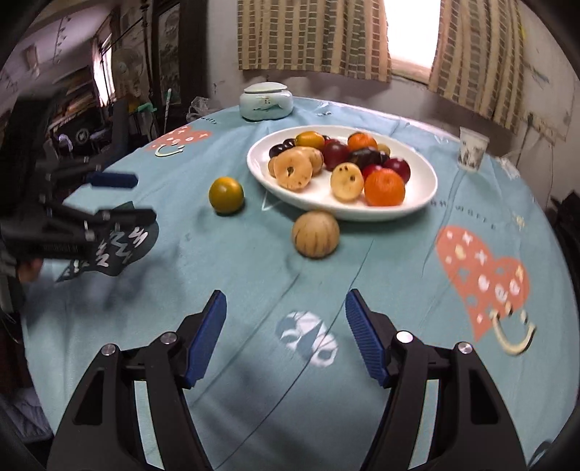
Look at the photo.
Between the pale lidded ceramic jar at pixel (265, 100) and the spot at pixel (181, 311), the more distant from the lens is the pale lidded ceramic jar at pixel (265, 100).
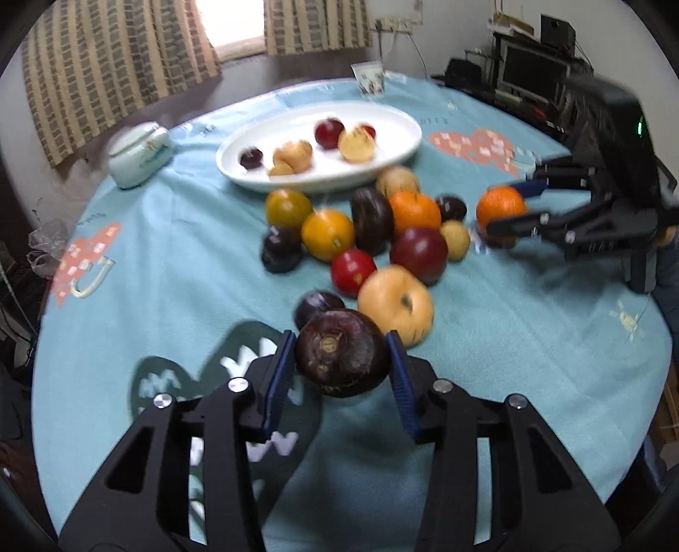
Between the pale yellow fruit at pixel (397, 304) and the dark maroon fruit at pixel (342, 355), the more distant from the lens is the pale yellow fruit.
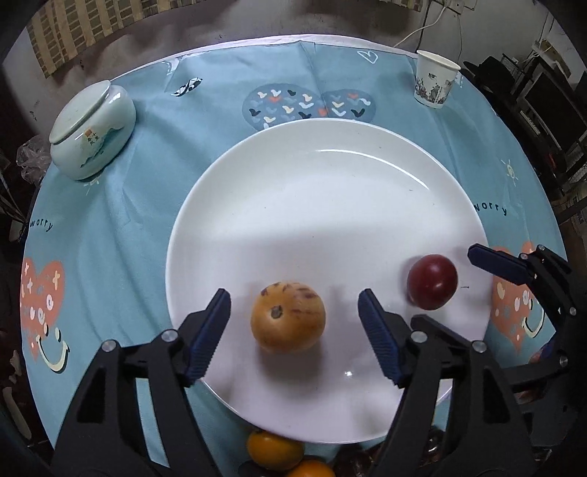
Between the spot at pixel (336, 285) and the paper cup at pixel (436, 79), the more distant from the lens is the paper cup at pixel (436, 79).
